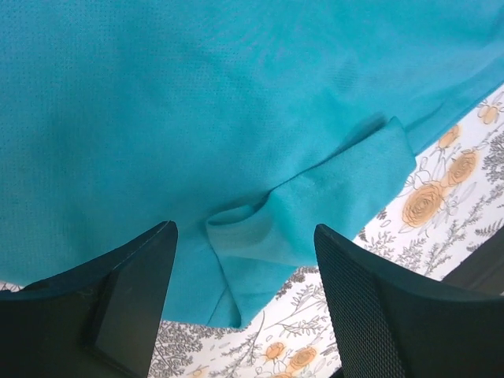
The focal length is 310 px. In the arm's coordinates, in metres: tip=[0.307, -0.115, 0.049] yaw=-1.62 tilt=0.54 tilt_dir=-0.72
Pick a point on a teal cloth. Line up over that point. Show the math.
Teal cloth: at (224, 118)
Spot straight below the gripper: (224, 199)
Error right in the image: about 0.001 m
Error up in the image: about 0.046 m
Image right, in the arm's axes = (cos(yaw), sin(yaw)) = (cos(-1.62), sin(-1.62)) = (-0.049, -0.999)
Image up, in the arm's axes = (-sin(yaw), cos(yaw)) = (0.999, -0.049)
Move = error right * image right + error up * image up = 0.001 * (-0.049, -0.999) + 0.046 * (0.999, -0.049) = (0.046, -0.003) m
Target = tip + move = (0.307, -0.115) + (0.046, -0.003) = (0.353, -0.118) m
Length of the move = sqrt(0.046^2 + (-0.003)^2) = 0.046 m
Lined up to begin with (within 0.02 m)? 0.046 >= 0.02, so no
